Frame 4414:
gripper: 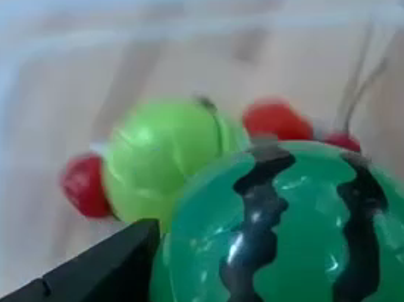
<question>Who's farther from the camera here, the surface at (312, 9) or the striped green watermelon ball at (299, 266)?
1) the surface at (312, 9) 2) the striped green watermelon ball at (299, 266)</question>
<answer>1</answer>
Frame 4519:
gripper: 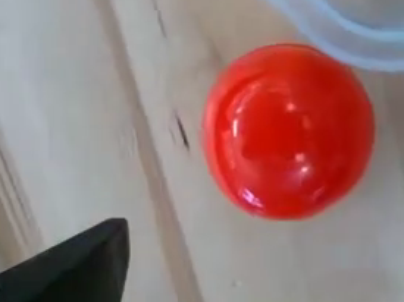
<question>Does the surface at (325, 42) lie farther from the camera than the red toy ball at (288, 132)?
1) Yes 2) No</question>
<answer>1</answer>
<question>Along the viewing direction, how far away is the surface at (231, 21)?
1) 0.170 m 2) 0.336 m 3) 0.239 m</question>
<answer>1</answer>
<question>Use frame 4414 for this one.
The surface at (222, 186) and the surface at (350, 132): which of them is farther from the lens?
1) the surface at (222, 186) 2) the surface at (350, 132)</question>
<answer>2</answer>
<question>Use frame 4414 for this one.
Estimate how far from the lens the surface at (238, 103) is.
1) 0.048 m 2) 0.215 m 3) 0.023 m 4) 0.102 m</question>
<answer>2</answer>
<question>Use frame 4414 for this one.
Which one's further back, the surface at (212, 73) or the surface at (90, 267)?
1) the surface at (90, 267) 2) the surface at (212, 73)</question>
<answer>2</answer>
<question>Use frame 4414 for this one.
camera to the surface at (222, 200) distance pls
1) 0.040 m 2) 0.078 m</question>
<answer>2</answer>
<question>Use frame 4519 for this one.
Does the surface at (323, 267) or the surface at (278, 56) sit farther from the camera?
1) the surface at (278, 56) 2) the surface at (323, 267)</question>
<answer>2</answer>
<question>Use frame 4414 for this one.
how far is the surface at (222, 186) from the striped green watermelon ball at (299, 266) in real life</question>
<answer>0.019 m.</answer>
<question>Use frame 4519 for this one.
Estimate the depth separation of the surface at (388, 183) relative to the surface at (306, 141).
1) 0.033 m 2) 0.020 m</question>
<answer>1</answer>
